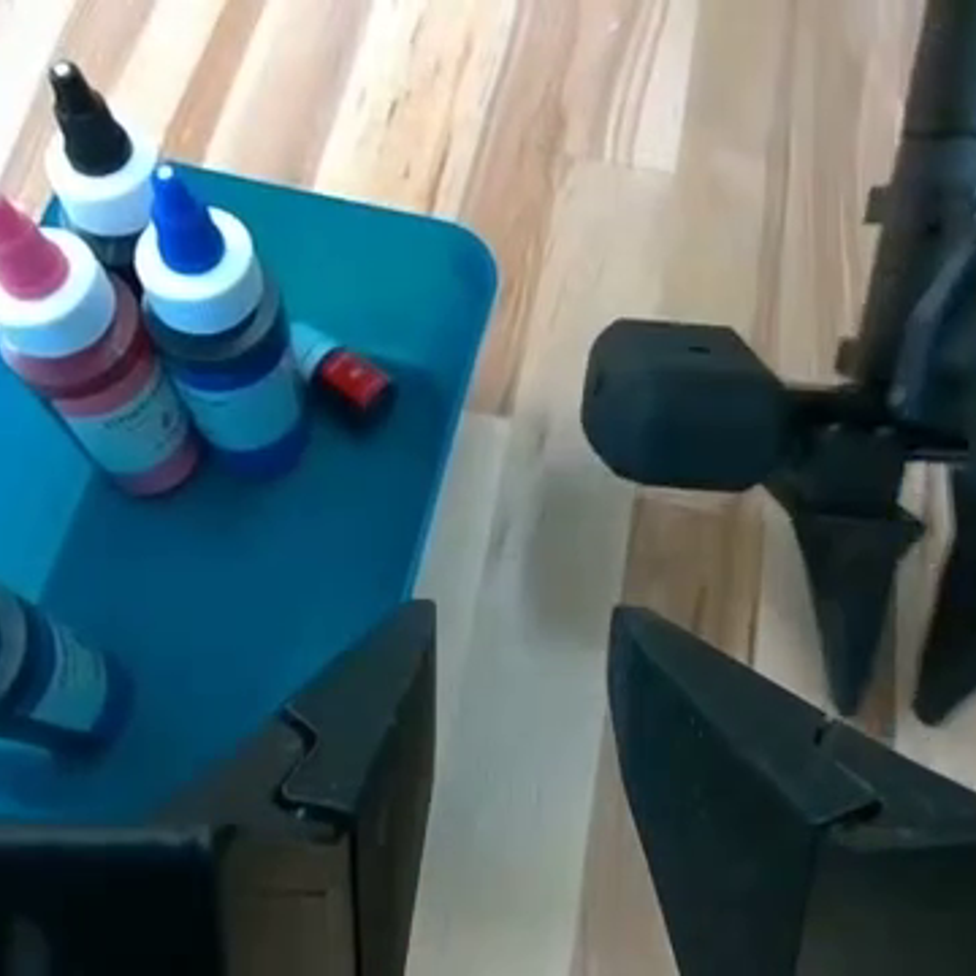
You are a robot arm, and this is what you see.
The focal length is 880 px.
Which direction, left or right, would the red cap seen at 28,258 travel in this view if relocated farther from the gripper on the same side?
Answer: left
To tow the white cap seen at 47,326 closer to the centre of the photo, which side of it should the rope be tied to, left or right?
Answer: right
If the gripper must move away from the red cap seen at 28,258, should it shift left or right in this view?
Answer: right
